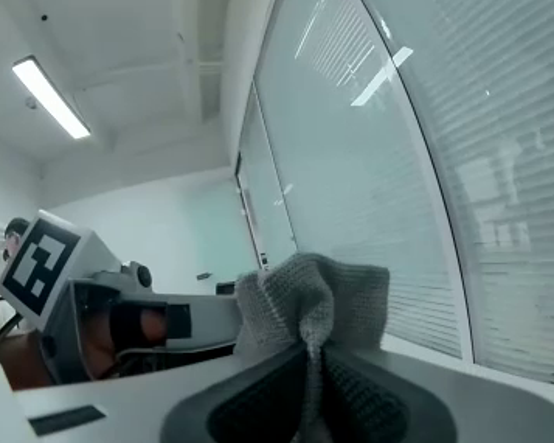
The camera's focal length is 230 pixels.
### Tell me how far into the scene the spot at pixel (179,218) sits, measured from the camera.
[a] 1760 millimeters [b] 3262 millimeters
[b] 3262 millimeters

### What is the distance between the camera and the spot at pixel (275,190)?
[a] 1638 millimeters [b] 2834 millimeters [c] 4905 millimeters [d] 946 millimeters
[a] 1638 millimeters

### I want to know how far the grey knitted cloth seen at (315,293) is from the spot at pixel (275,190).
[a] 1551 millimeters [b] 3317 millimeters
[a] 1551 millimeters

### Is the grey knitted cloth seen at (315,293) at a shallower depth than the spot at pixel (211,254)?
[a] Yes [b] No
[a] Yes

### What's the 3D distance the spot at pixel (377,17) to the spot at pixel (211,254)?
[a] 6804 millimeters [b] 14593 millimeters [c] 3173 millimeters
[c] 3173 millimeters

